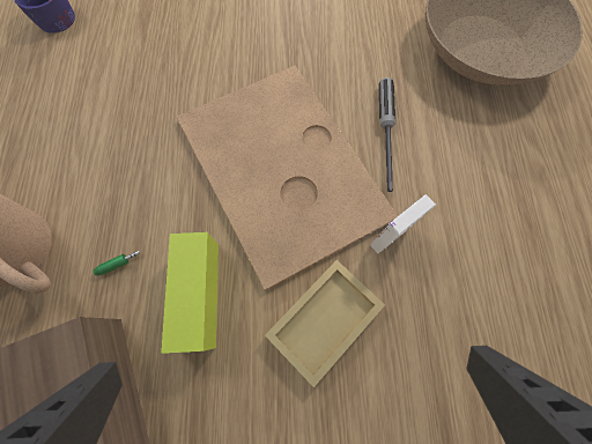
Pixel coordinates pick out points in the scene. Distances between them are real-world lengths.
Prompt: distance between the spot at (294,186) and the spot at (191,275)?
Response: 0.132 m

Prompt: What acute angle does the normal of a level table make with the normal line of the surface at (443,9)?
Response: 45 deg

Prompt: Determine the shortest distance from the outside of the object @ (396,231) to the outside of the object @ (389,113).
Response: 0.029 m

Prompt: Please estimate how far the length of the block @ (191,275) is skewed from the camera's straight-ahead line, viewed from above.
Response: 4 deg

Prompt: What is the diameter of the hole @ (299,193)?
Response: 0.037 m

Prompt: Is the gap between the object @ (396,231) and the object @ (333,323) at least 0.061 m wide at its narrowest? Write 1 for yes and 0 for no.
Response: 0

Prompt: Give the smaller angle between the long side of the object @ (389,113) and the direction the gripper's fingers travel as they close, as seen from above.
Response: 84 deg

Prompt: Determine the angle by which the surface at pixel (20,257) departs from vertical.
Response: 2 deg

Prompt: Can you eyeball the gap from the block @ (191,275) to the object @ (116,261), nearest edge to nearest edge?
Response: 0.040 m

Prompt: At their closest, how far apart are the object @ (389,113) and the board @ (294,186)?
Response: 0.005 m

